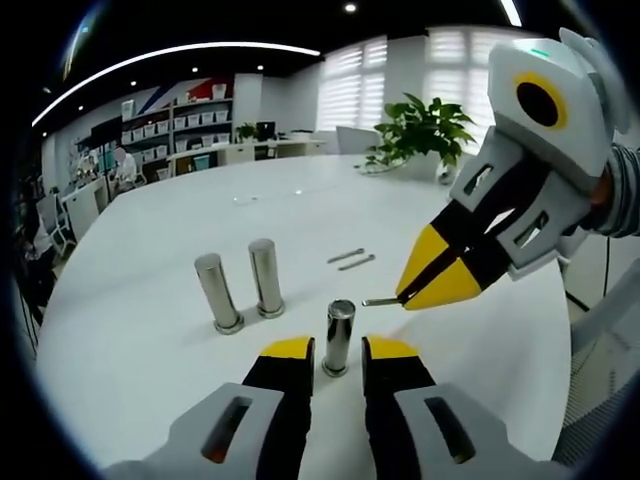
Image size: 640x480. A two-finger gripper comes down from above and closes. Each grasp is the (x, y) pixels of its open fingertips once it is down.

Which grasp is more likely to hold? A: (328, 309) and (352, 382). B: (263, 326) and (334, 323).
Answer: A

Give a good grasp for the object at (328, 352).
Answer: [[298, 346], [373, 337]]

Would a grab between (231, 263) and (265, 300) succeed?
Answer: No

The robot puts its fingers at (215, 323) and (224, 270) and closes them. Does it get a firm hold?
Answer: Yes

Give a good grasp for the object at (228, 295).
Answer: [[197, 304], [238, 283]]

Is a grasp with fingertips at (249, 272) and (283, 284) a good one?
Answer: Yes

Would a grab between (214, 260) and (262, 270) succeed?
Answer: No

